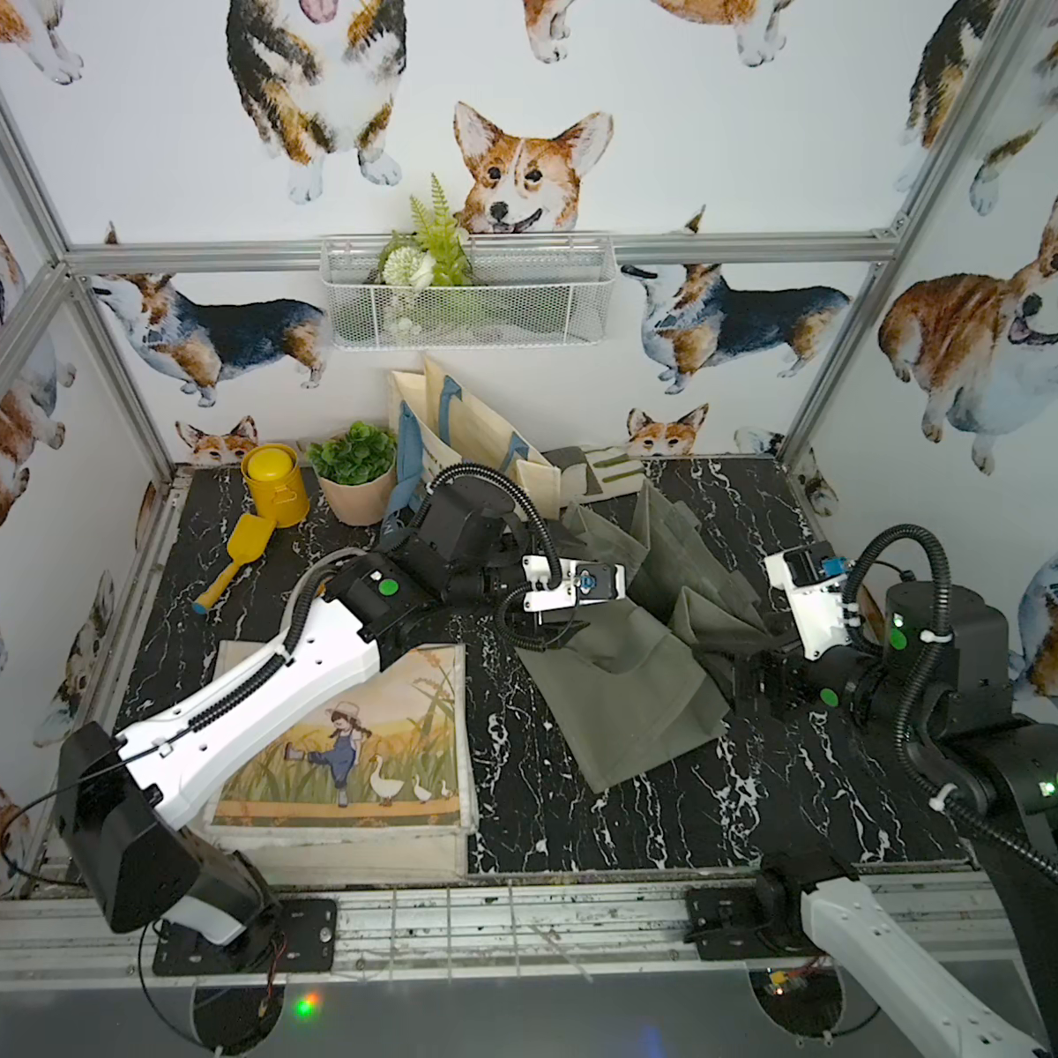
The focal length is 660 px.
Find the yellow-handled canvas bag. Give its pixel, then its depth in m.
(394, 758), 0.850 m
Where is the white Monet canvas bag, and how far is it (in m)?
(439, 850), 0.798 m
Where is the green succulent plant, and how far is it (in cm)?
(363, 453), 105.0 cm
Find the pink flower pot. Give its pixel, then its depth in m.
(346, 502), 1.077 m
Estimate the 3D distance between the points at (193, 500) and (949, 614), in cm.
111.4
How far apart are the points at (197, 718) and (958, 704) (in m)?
0.508
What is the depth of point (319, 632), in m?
0.490
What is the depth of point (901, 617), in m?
0.465
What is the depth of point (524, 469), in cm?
91.8
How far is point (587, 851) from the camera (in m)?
0.814
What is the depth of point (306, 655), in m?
0.484
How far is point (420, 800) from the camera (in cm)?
81.5
